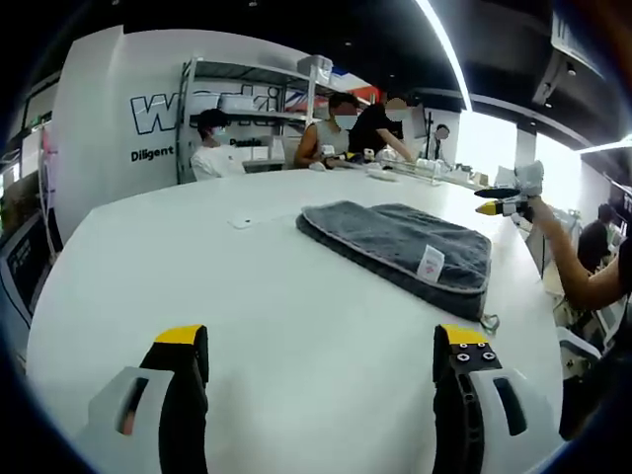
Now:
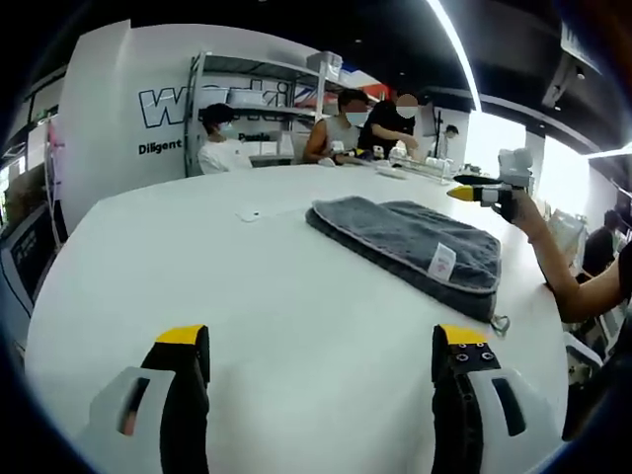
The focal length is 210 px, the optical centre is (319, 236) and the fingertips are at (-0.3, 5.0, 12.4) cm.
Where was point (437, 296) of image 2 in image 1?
[426, 297]
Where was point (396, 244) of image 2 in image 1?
[385, 247]
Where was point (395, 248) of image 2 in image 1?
[384, 251]
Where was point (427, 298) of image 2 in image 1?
[415, 300]
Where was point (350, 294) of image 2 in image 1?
[339, 298]
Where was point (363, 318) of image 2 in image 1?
[353, 321]
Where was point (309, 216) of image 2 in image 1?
[299, 222]
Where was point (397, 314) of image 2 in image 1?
[386, 316]
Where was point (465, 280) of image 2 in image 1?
[454, 281]
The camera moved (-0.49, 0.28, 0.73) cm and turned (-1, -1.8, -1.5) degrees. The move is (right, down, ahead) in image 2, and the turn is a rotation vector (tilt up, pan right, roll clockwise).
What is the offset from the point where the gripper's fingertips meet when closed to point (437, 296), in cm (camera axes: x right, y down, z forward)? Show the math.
Match in image 1: (426, 297)
Lens distortion: too large to triangulate
Depth ~ 20.6 cm
Right of the camera ~ 13.6 cm
Down from the camera ~ 6.9 cm
From the fingertips = (right, down, depth) - fingertips = (13.6, 6.9, 20.6) - (-0.3, 5.0, 12.4) = (13.9, 1.9, 8.2) cm
Between the fingers? no
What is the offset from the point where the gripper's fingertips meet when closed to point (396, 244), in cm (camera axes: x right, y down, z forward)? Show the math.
Match in image 1: (385, 247)
Lens distortion: small
Corrected for the turn = (385, 247) rotated by (1, 1.8, 1.5) degrees = (392, 245)
Shift in x = 392 - 396 = -4 px, too small to triangulate
Depth ~ 29.1 cm
Right of the camera ~ 11.2 cm
Down from the camera ~ 1.1 cm
From the fingertips = (right, down, depth) - fingertips = (11.2, 1.1, 29.1) - (-0.3, 5.0, 12.4) = (11.5, -3.9, 16.7) cm
Between the fingers? no
